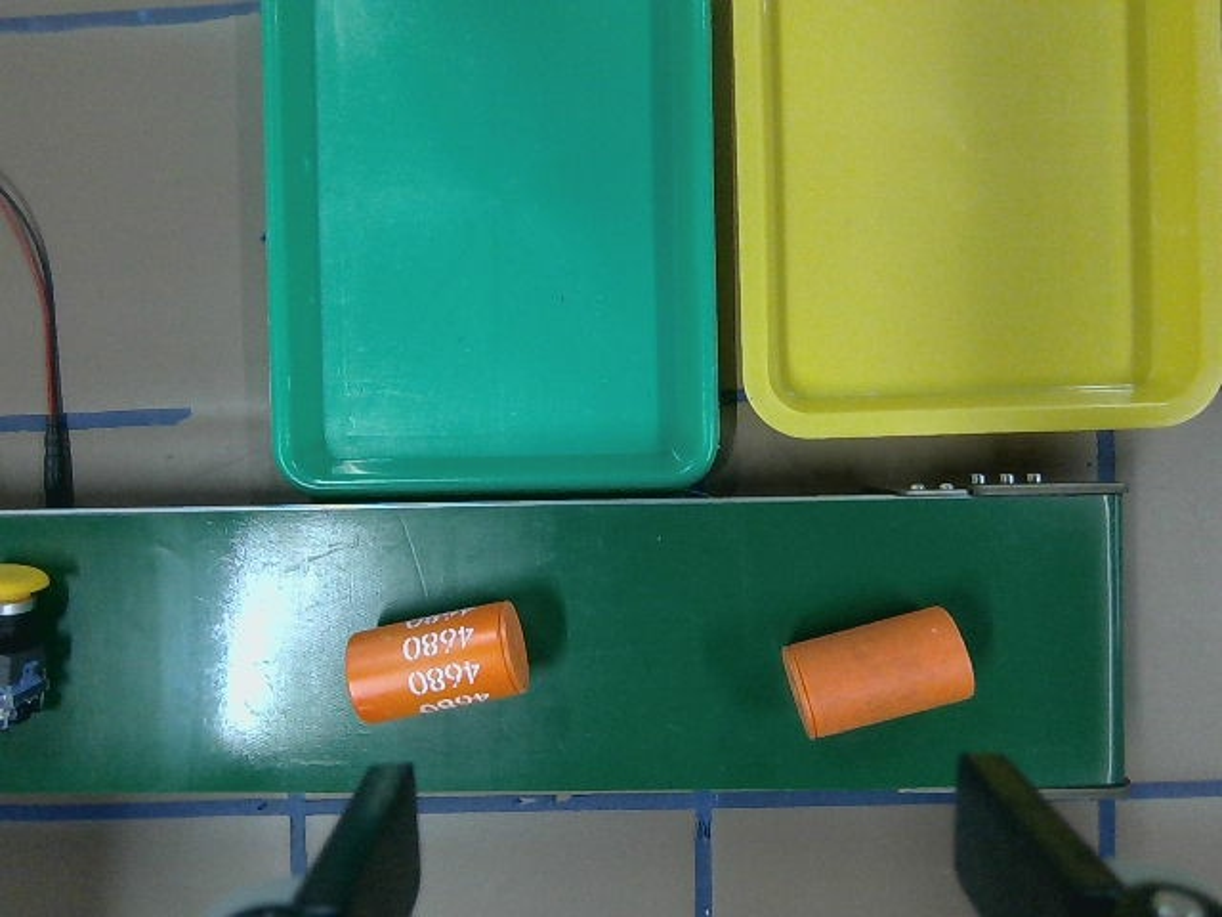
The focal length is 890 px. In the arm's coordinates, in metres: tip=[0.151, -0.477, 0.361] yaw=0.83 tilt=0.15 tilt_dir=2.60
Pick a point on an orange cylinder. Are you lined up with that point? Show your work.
Orange cylinder: pixel (898, 667)
Where the gripper would land: (659, 591)
Gap right in the image ~ 0.116 m
Gap up in the image ~ -0.036 m
Image right, in the arm's axes = (cos(yaw), sin(yaw)) = (cos(0.83), sin(0.83)) = (0.675, 0.738)
Image up, in the arm's axes = (-sin(yaw), cos(yaw)) = (-0.738, 0.675)
Move = gap right * image right + gap up * image up = 0.116 * (0.675, 0.738) + (-0.036) * (-0.738, 0.675) = (0.105, 0.061) m
Target = tip + move = (0.151, -0.477) + (0.105, 0.061) = (0.256, -0.416) m
Length of the move = sqrt(0.105**2 + 0.061**2) = 0.121 m
Lined up (within 0.02 m)? 0.121 >= 0.02, so no
